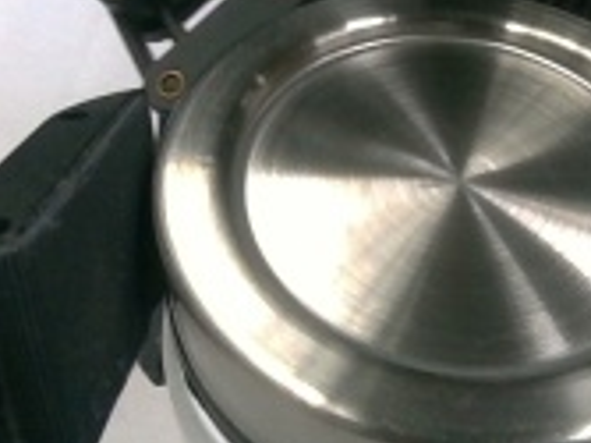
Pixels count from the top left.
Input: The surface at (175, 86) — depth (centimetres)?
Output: Close to 14.0 cm.
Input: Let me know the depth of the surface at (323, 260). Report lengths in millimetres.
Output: The surface at (323, 260) sits about 86 mm away.
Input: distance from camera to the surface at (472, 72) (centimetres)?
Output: 9.9 cm.
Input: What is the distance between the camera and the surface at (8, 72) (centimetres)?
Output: Estimated at 34.0 cm.
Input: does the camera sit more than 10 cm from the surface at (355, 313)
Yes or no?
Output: no
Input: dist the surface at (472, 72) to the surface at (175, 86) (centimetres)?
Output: Approximately 6.0 cm.
